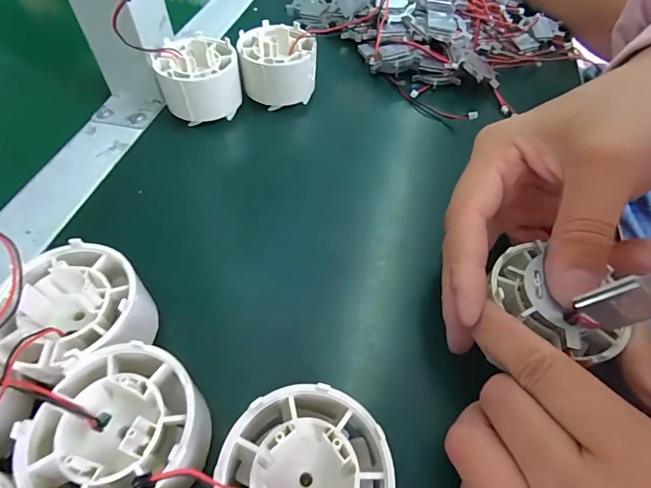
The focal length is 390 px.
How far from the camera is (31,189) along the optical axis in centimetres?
22.8

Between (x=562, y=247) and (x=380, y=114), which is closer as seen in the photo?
(x=562, y=247)

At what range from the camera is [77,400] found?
128 millimetres

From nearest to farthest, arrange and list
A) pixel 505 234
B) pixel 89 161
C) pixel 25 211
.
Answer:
1. pixel 505 234
2. pixel 25 211
3. pixel 89 161

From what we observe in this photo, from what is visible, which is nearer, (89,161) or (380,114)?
(89,161)

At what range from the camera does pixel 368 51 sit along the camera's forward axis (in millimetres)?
313

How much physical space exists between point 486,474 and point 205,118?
244 mm

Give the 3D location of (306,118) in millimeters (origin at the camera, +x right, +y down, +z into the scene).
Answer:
(-14, -90, 282)

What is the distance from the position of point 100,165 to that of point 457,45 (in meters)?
0.263

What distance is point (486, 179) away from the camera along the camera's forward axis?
157mm

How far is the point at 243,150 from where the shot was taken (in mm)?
272

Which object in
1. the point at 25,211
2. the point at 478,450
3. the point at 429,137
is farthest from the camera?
the point at 429,137

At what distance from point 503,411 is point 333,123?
0.218m

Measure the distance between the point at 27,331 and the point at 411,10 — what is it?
0.322 meters

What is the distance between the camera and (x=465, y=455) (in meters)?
0.128

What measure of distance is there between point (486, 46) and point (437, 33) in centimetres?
5.0

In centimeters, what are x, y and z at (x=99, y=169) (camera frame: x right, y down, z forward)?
(-13.9, -4.6, 24.0)

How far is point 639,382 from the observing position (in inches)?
5.31

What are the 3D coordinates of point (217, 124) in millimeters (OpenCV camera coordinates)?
(-74, -82, 268)

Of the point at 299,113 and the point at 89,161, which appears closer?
the point at 89,161

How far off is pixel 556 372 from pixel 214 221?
0.204 meters

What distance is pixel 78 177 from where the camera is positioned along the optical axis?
0.772 feet

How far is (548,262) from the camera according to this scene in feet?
0.485
